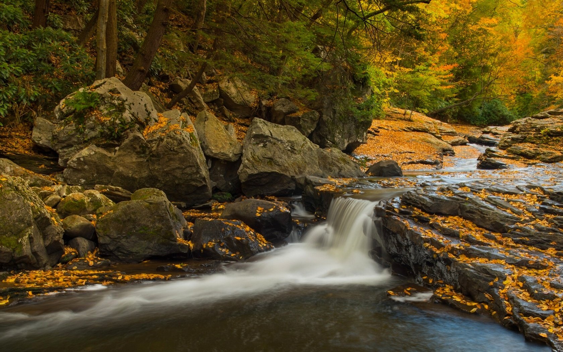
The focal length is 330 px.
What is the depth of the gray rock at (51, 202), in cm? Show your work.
Endpoints: (57, 195), (47, 206)
True size ≈ 29.9 cm
Size in pixels = √((57 - 47)² + (206 - 195)²) = 15 px
Depth = focal length × true size / size in pixels = 330 × 29.9 / 15 = 657.8 cm
